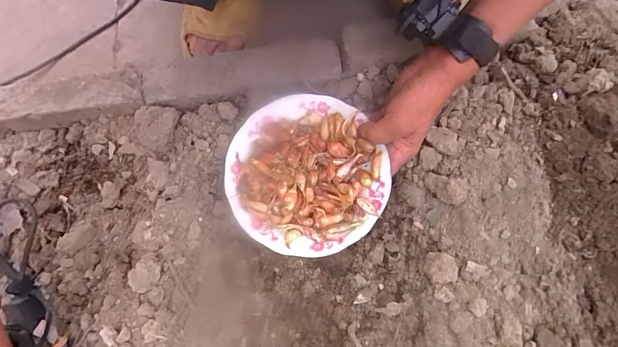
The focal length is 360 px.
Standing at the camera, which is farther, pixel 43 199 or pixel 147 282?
pixel 43 199

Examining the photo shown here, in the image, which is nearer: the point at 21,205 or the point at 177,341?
the point at 177,341

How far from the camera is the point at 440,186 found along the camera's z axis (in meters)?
0.383

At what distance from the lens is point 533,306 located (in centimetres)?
36.0

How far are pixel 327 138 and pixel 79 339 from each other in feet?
1.079

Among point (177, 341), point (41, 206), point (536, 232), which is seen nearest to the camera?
point (177, 341)

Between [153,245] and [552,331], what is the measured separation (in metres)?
0.418

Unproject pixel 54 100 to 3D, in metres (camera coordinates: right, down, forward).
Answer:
(-0.298, -0.085, 0.418)

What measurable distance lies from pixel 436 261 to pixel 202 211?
0.838 feet

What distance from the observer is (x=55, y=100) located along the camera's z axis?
41.7 cm

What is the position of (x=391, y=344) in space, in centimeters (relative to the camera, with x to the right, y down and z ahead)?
(8.2, 16.9, 35.4)

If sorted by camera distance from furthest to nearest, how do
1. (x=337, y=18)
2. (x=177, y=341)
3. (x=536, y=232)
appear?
(x=337, y=18)
(x=536, y=232)
(x=177, y=341)

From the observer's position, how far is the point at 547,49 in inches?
17.08

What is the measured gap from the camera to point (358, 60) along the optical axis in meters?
0.426

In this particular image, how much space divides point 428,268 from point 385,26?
0.282 metres

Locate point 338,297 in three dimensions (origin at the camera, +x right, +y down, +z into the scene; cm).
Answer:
(3.3, 13.6, 39.3)

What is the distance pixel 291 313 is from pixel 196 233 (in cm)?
13.7

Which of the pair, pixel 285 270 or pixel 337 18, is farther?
pixel 337 18

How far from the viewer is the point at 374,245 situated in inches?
15.47

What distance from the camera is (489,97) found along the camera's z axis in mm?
418

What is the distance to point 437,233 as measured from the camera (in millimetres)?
391

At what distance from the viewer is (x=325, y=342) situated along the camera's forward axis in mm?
377

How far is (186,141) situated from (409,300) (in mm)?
303
